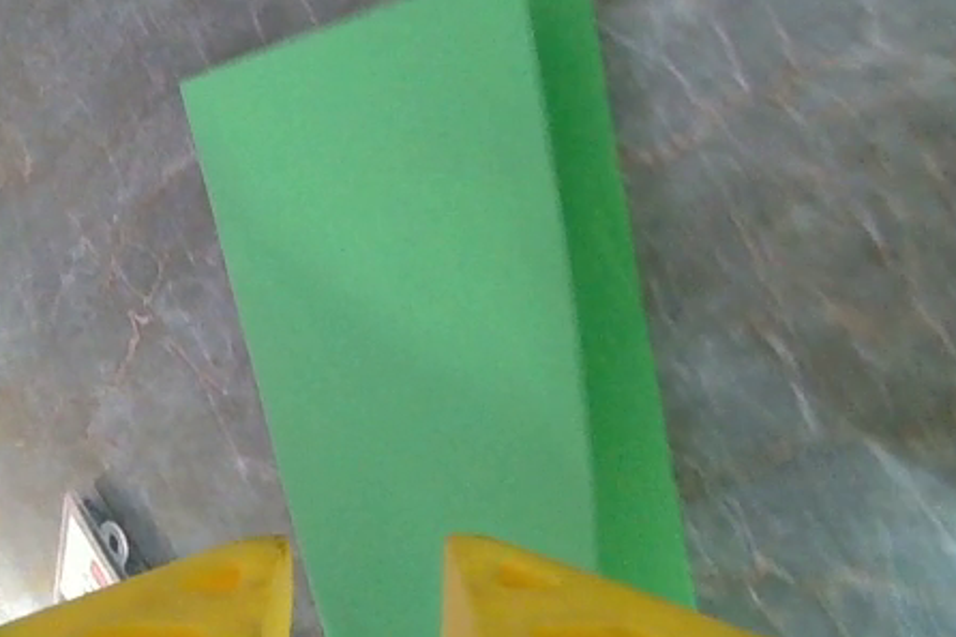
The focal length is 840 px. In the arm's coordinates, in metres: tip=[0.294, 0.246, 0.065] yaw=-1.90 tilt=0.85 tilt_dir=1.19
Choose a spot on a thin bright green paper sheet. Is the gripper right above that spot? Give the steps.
Thin bright green paper sheet: at (408, 159)
Spot straight below the gripper: (607, 417)
Gap right in the image ≈ -0.040 m
Gap up in the image ≈ 0.030 m
Image right, in the arm's axes = (cos(yaw), sin(yaw)) = (cos(-1.90), sin(-1.90)) = (-0.323, -0.946)
Image up, in the arm's axes = (-sin(yaw), cos(yaw)) = (0.946, -0.323)
Move = gap right × image right + gap up × image up = -0.040 × (-0.323, -0.946) + 0.030 × (0.946, -0.323) = (0.041, 0.028) m
New position = tip + move = (0.294, 0.246) + (0.041, 0.028) = (0.335, 0.274) m
Distance to move = √(0.041² + 0.028²) = 0.050 m
Lined up (within 0.02 m)? 0.050 ≥ 0.02, so no
